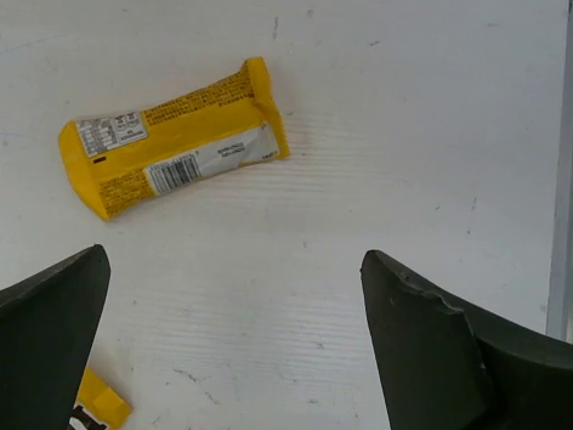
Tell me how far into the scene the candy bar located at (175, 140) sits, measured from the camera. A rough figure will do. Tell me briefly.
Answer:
Its depth is about 274mm.
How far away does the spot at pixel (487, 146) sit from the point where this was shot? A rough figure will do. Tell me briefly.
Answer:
It's about 312mm away.
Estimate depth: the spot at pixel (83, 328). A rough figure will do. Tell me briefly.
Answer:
125mm, roughly.
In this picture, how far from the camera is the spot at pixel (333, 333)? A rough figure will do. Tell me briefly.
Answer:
About 310mm.
